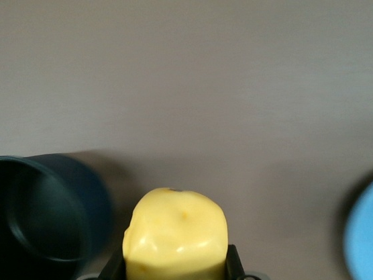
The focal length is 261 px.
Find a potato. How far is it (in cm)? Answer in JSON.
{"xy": [175, 258], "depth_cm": 13.1}
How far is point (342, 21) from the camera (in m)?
0.289
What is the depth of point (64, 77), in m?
0.334
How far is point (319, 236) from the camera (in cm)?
32.0
